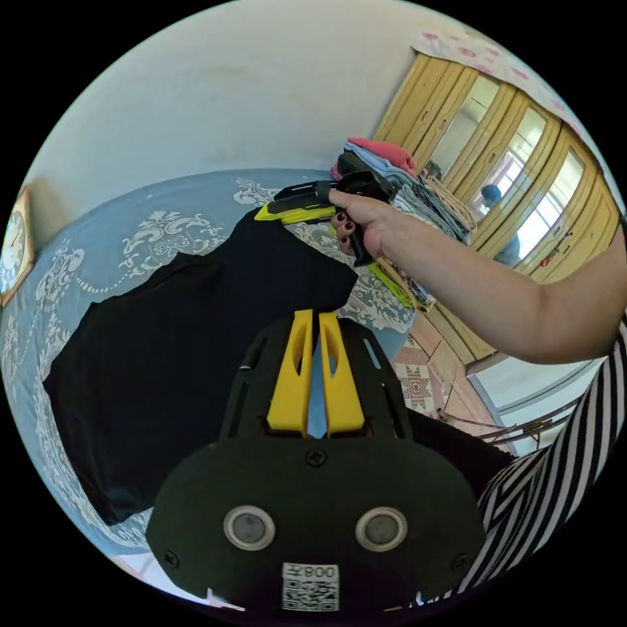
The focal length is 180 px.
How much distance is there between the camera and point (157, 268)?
1.246ft

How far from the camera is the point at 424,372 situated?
143.5cm

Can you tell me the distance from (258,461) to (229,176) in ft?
3.935

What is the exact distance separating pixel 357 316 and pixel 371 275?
225 mm

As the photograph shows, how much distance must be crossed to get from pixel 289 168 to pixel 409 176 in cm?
82.8

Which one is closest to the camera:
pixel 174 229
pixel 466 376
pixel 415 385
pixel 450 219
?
pixel 174 229

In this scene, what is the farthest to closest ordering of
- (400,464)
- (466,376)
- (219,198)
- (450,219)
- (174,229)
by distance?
(466,376), (450,219), (219,198), (174,229), (400,464)

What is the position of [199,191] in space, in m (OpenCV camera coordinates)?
(-0.534, -0.582, 0.617)

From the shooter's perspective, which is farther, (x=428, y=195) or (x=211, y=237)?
(x=428, y=195)

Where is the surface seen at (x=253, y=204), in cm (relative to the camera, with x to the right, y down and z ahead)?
(-26.9, -48.5, 67.3)

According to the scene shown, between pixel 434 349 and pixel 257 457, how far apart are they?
80.77 inches

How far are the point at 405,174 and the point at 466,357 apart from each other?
82.51 inches

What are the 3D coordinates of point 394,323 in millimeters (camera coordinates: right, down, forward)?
(254, 19, 559)

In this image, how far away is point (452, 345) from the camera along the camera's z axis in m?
1.815

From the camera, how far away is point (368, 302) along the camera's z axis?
566 millimetres

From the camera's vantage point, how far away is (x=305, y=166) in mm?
1114

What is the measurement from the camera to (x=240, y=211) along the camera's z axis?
619mm

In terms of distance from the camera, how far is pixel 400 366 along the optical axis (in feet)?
4.451

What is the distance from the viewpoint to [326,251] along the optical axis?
0.618 metres

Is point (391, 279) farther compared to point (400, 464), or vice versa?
point (391, 279)

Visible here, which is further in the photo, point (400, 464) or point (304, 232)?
point (304, 232)

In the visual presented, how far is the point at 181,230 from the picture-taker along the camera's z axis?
18.70 inches

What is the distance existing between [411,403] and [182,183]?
2031 millimetres
